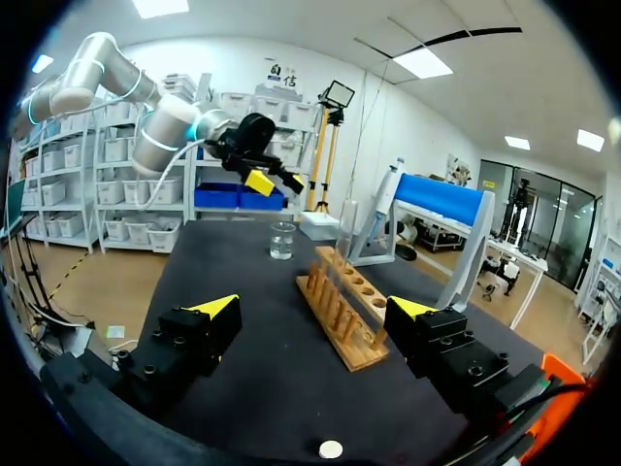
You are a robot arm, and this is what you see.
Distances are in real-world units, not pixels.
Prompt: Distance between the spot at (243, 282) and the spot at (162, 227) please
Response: I'd say 191.3 centimetres.

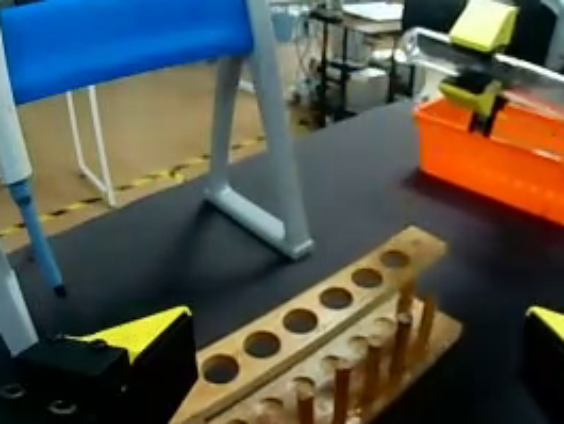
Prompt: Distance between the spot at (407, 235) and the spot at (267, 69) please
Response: I'd say 19.2 centimetres.

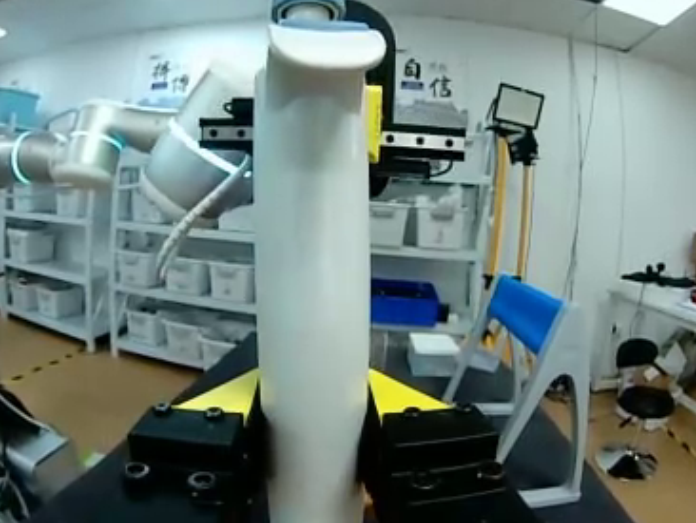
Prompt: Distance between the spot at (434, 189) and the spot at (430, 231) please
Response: I'd say 42.0 centimetres.

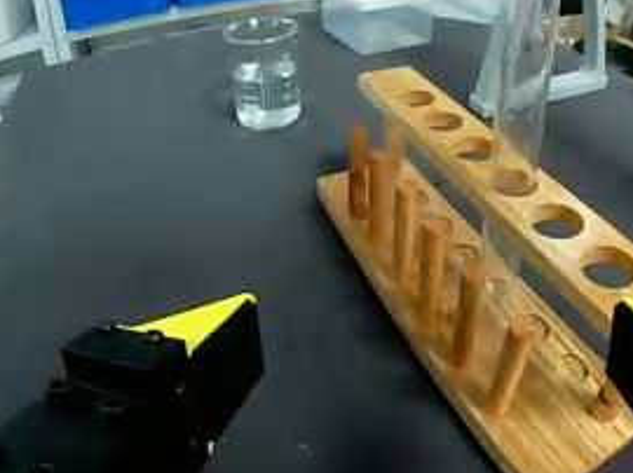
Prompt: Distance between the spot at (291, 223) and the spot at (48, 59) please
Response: I'd say 171.1 centimetres.

